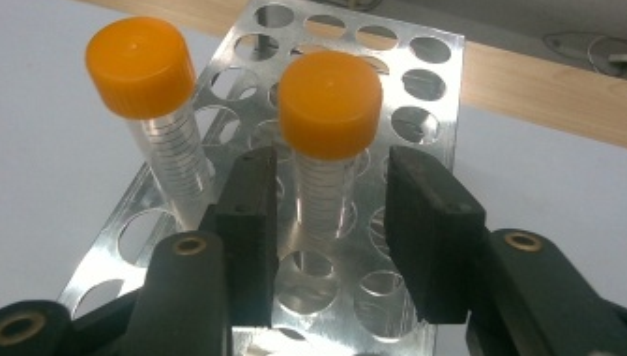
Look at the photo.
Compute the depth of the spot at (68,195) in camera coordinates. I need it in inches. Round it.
8 in.

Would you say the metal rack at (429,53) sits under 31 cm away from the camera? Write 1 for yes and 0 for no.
1

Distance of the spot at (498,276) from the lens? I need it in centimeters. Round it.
7 cm.

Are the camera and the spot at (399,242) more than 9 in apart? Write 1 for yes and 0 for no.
0

